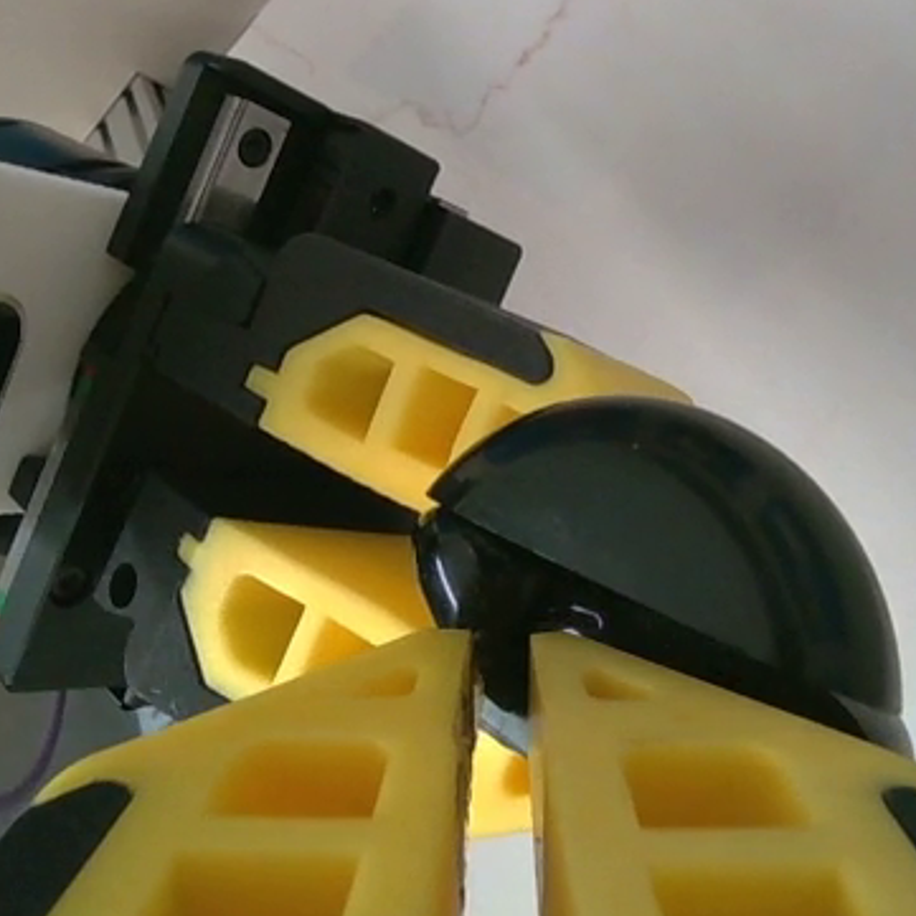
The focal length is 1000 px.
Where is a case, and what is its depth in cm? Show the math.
Pixel: (696, 523)
Edge pixels: (423, 546), (878, 585)
Size in pixels = sqrt((878 - 423)**2 + (585 - 546)**2) = 457 px
Physical size ~ 4.2 cm
Distance from the camera = focal length * physical size / size in pixels = 1000 * 4.2 / 457 = 9.2 cm
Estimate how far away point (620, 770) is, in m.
0.066
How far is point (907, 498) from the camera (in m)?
0.277
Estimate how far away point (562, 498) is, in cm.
9.1
